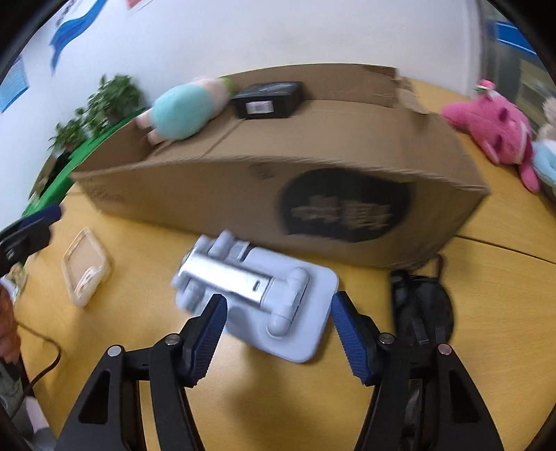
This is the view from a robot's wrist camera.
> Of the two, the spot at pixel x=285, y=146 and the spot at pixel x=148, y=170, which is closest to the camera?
the spot at pixel x=148, y=170
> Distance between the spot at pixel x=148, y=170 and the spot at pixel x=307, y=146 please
17.9 centimeters
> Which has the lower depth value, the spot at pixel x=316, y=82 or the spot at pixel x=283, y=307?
the spot at pixel x=283, y=307
